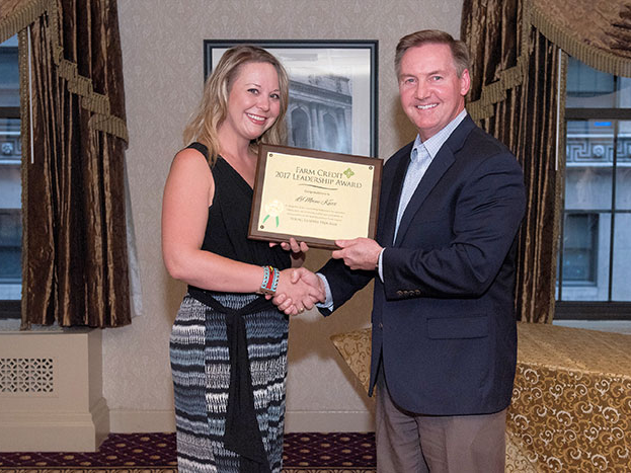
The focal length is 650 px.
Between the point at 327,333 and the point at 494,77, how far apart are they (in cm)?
186

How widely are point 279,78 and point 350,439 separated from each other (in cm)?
262

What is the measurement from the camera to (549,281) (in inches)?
152

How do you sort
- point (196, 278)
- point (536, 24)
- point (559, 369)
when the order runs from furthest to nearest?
1. point (536, 24)
2. point (559, 369)
3. point (196, 278)

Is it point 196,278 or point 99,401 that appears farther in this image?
point 99,401

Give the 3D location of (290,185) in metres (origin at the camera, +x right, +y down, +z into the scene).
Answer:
(-0.08, -0.17, 2.16)

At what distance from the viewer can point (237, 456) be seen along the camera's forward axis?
204 cm

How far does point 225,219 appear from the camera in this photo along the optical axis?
2112mm

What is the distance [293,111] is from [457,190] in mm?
2236

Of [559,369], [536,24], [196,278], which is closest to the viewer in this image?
[196,278]

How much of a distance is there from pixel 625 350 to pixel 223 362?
2.00 m

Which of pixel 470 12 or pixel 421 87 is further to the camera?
pixel 470 12

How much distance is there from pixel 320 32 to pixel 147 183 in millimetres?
1439

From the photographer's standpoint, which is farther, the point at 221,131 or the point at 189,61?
the point at 189,61

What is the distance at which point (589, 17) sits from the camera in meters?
3.67

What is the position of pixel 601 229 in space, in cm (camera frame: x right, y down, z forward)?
(189, -5, 430)

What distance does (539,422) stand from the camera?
2742mm

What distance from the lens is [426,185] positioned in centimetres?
198

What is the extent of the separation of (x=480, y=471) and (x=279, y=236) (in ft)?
3.13

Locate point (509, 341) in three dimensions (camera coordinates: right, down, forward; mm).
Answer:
(593, 322, 1985)

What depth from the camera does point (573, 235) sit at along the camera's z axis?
432 cm

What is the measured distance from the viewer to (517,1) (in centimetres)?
374

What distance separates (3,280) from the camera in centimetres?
427
